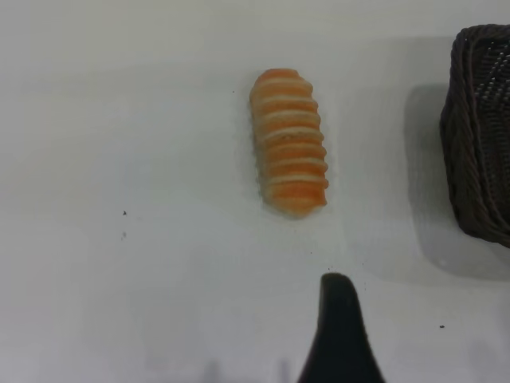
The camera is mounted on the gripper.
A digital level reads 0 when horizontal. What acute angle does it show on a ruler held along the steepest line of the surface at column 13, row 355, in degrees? 0
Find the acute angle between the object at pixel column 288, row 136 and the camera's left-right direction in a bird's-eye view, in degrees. 84
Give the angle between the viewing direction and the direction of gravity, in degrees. 21
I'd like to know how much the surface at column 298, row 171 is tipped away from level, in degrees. 5
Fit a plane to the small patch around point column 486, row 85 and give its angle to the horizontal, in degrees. 68
